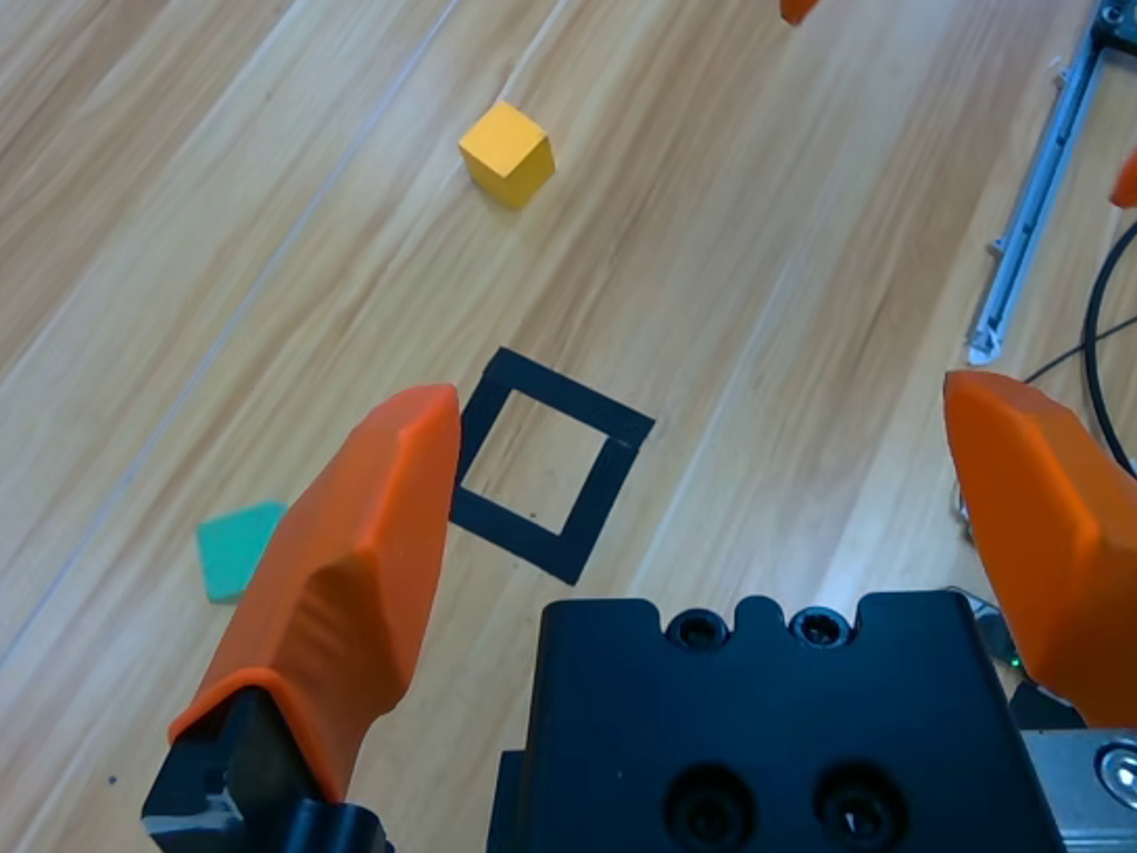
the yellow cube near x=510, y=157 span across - 5.2 centimeters.
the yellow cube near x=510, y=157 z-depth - 47.8 centimeters.
